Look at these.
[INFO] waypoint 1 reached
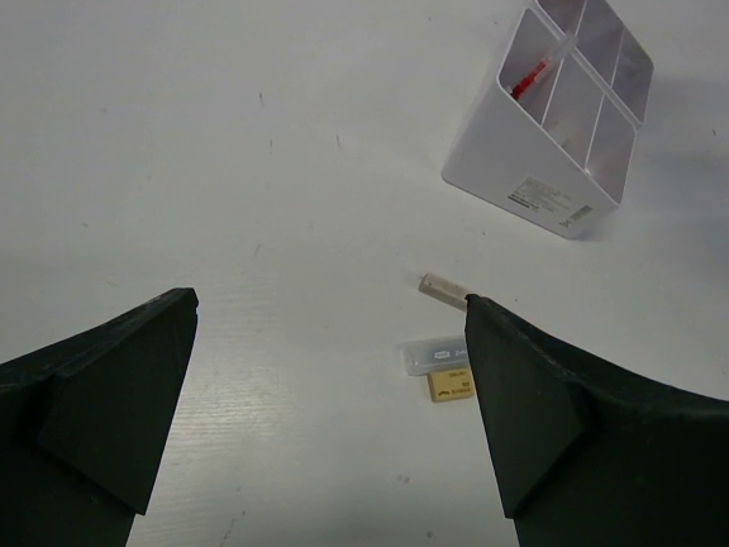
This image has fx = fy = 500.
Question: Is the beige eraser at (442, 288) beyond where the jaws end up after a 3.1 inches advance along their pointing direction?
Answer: Yes

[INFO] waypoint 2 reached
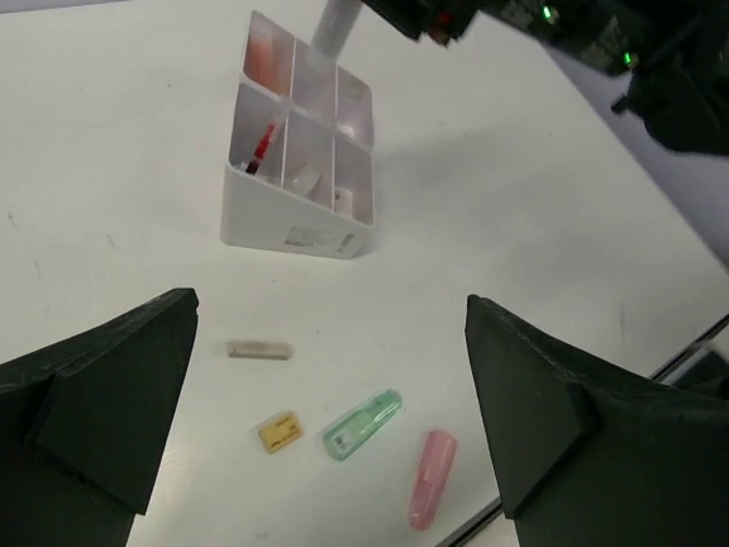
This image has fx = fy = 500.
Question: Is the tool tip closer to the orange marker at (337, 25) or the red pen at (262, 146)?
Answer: orange marker

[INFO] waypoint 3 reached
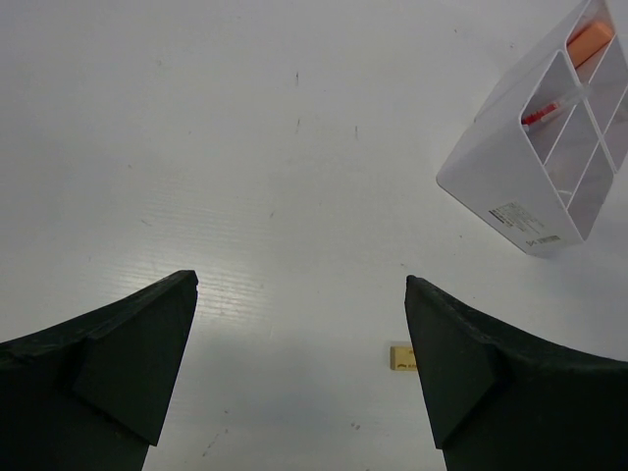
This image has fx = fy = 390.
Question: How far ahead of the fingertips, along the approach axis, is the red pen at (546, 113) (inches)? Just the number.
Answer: 9.4

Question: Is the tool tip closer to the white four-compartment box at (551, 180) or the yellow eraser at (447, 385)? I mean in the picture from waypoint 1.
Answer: yellow eraser

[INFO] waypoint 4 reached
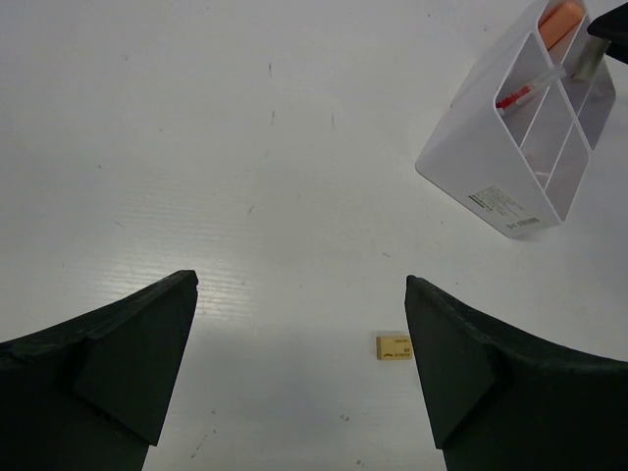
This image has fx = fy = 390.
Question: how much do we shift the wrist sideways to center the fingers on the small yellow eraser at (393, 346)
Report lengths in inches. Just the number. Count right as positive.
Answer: 3.2

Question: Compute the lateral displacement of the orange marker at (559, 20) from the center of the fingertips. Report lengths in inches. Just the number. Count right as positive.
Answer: 9.7

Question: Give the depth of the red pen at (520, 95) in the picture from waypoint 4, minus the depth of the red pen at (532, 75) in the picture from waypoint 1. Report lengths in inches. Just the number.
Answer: -2.6

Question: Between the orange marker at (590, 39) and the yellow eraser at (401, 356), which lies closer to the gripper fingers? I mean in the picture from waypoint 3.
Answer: yellow eraser

